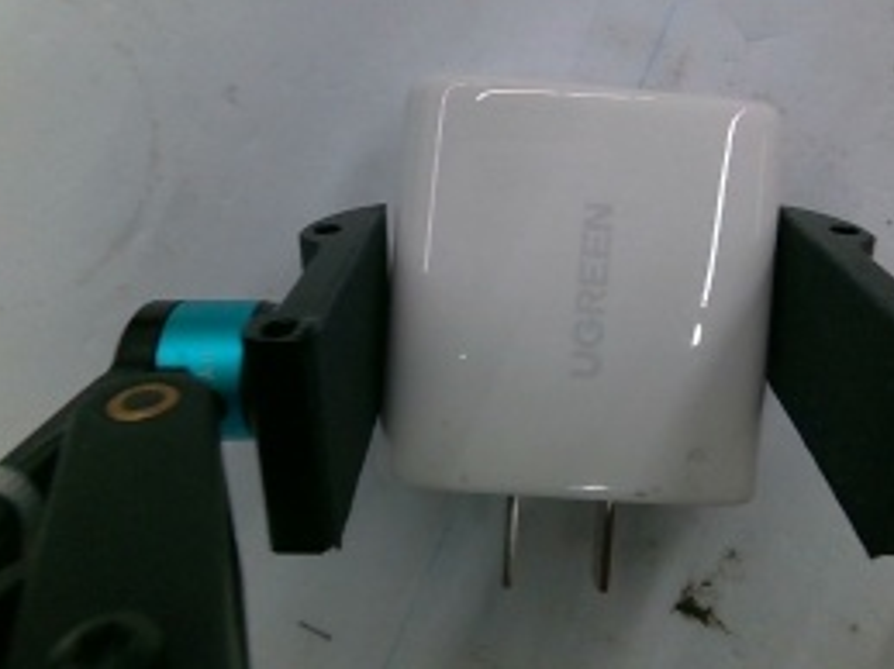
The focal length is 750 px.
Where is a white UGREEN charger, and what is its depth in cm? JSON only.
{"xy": [588, 205], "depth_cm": 7.6}
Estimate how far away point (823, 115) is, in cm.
11.6
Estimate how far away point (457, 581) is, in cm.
11.1
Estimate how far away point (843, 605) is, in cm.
11.5
